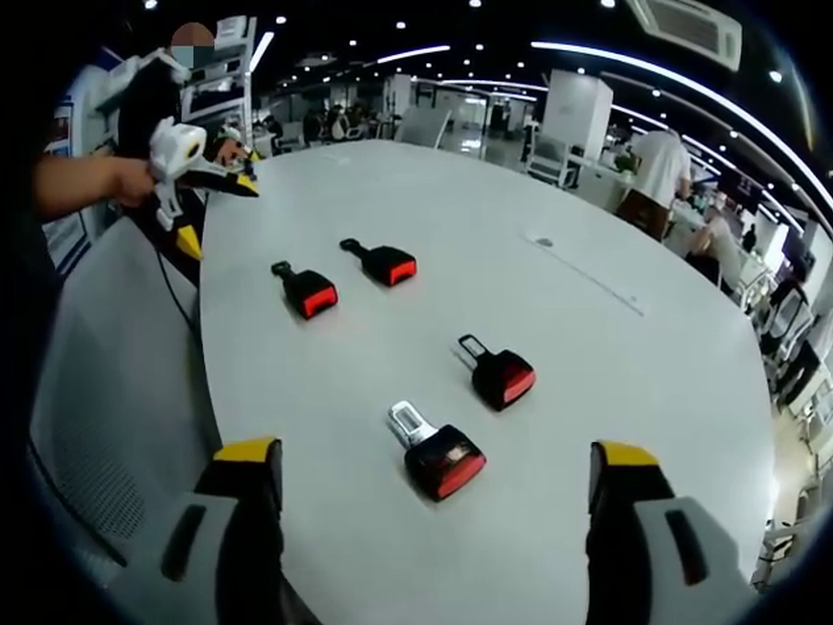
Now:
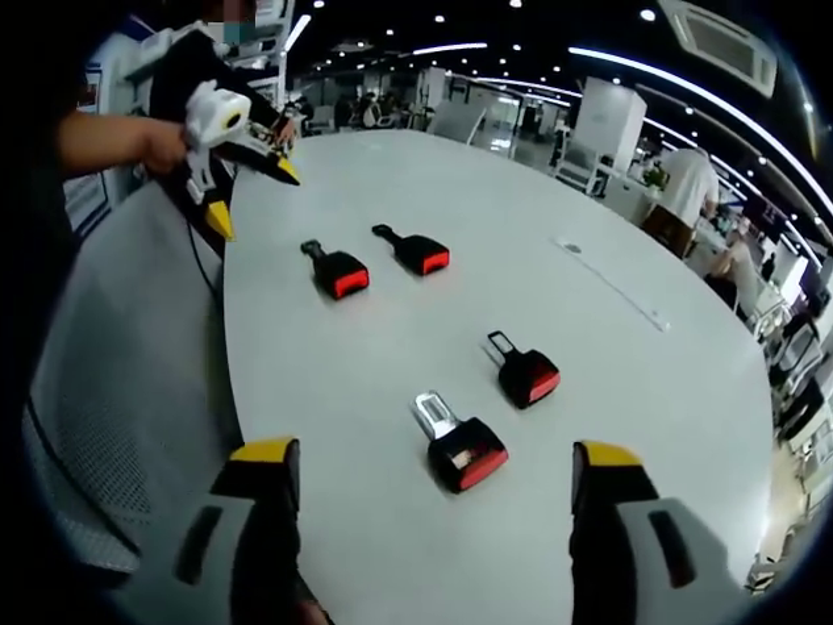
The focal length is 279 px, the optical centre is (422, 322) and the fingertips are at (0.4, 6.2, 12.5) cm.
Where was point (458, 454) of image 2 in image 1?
[435, 462]
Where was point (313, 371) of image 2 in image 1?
[289, 390]
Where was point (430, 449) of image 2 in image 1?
[407, 458]
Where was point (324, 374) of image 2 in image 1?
[299, 392]
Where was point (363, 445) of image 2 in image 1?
[342, 458]
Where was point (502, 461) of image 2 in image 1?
[479, 466]
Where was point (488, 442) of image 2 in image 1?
[464, 448]
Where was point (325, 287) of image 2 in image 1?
[296, 307]
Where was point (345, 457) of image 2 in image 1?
[325, 470]
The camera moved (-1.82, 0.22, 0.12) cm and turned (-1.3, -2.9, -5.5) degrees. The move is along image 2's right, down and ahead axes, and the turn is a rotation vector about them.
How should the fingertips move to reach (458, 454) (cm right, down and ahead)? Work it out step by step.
In image 1: (435, 462)
Lens distortion: too large to triangulate
Depth by eye ≈ 18.2 cm
Right of the camera ≈ 2.6 cm
Down from the camera ≈ 9.3 cm
From the fingertips = (right, down, depth) - fingertips = (2.6, 9.3, 18.2) - (0.4, 6.2, 12.5) = (2.2, 3.1, 5.7) cm
Between the fingers? no
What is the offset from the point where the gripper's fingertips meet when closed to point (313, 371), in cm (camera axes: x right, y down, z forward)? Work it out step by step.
In image 1: (289, 390)
Lens distortion: too large to triangulate
Depth by eye ≈ 24.8 cm
Right of the camera ≈ -10.3 cm
Down from the camera ≈ 4.6 cm
From the fingertips = (right, down, depth) - fingertips = (-10.3, 4.6, 24.8) - (0.4, 6.2, 12.5) = (-10.7, -1.6, 12.3) cm
Between the fingers? no
